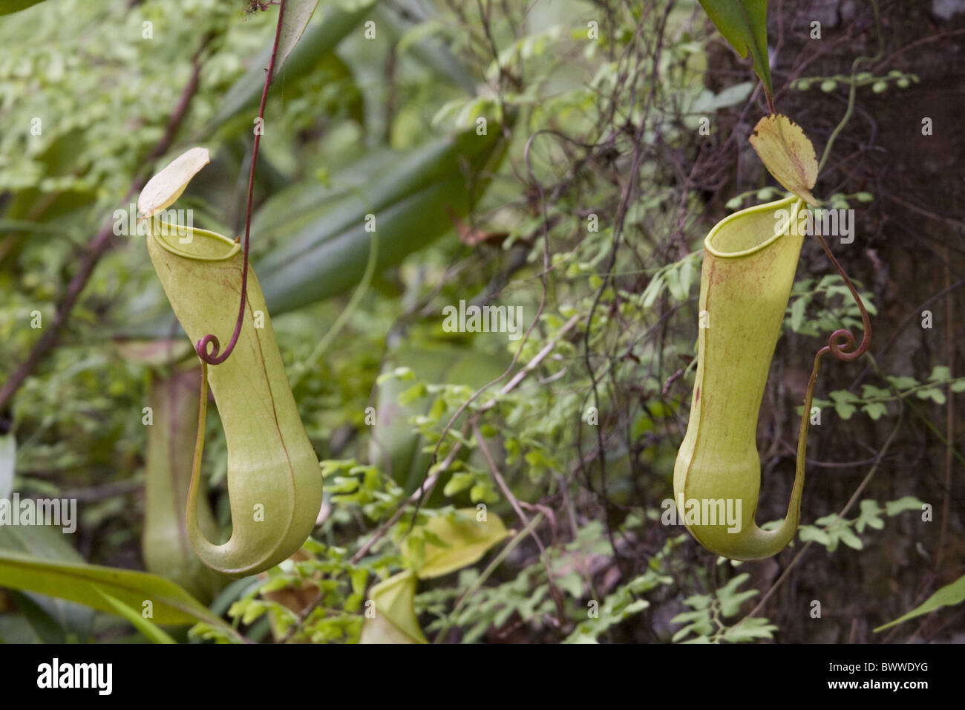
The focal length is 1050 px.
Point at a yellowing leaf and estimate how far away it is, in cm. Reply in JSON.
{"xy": [457, 542], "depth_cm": 51.4}
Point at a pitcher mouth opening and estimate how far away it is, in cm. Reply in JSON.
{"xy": [752, 228], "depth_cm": 35.3}
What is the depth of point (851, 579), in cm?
47.5
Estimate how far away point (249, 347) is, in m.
0.343
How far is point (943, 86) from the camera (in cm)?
46.4
